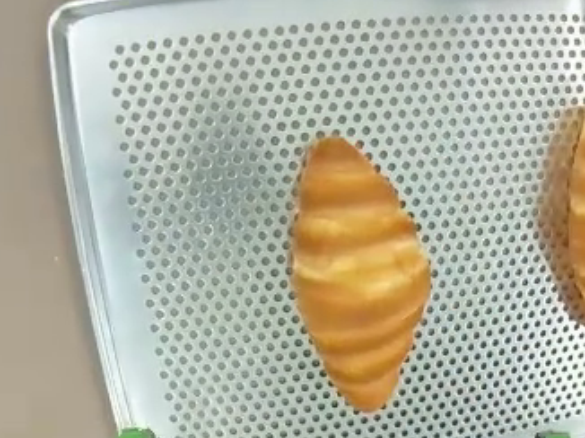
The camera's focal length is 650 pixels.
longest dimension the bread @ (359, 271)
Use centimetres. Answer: 13.9
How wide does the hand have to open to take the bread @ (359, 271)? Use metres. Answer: 0.068
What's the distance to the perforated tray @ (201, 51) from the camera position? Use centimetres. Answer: 31.0
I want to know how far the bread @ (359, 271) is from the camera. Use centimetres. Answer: 30.6
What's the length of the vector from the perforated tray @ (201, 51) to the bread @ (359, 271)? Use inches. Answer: 5.3
